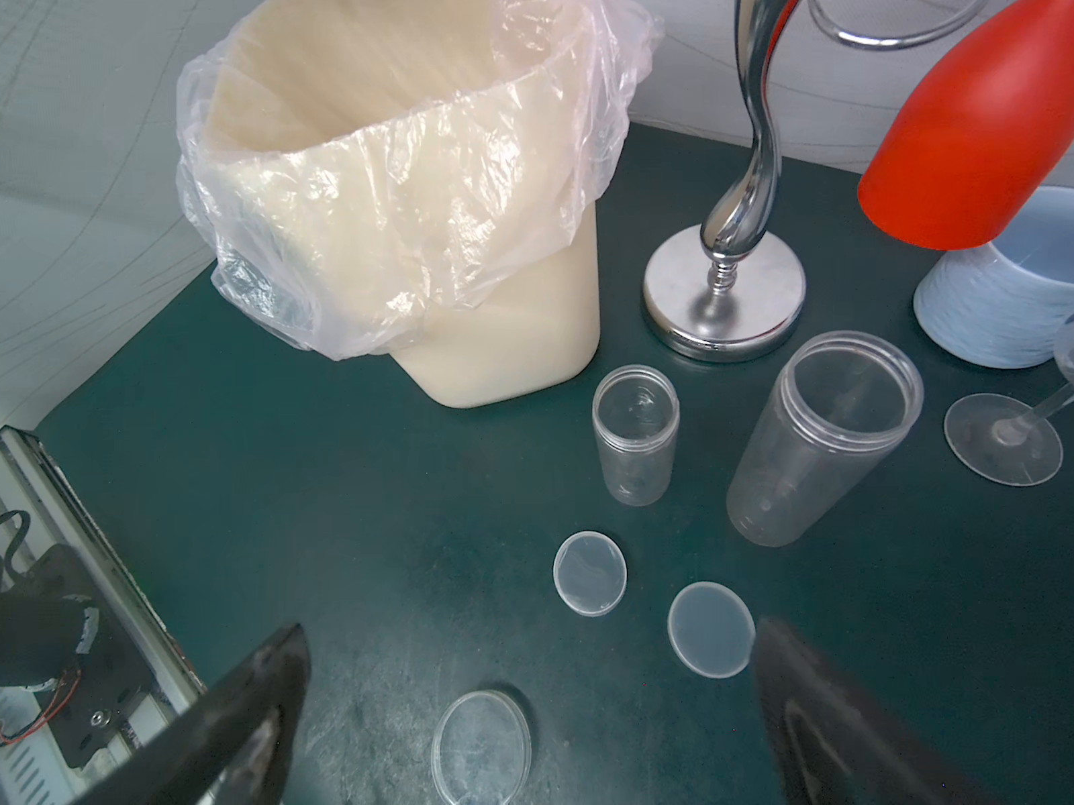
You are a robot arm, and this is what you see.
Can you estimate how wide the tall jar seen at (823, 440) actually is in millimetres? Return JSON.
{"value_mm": 62}
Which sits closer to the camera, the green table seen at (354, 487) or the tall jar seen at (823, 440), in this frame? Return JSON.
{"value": "tall jar"}
